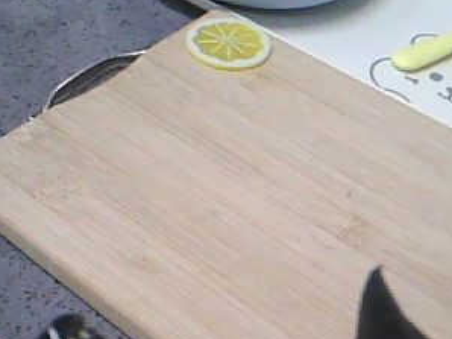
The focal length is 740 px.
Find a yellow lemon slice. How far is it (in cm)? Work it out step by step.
Pixel: (226, 43)
Endpoints: (187, 43), (270, 43)
Size in the image = 270 − 187 = 83 px
Actual size ≈ 5.7 cm
Distance from the camera = focal length × actual size / size in the image = 740 × 5.7 / 83 = 50.8 cm
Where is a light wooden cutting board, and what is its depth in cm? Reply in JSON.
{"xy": [217, 207], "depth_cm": 39.8}
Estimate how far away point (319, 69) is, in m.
0.498
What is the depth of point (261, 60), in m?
0.492
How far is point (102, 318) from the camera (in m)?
0.361
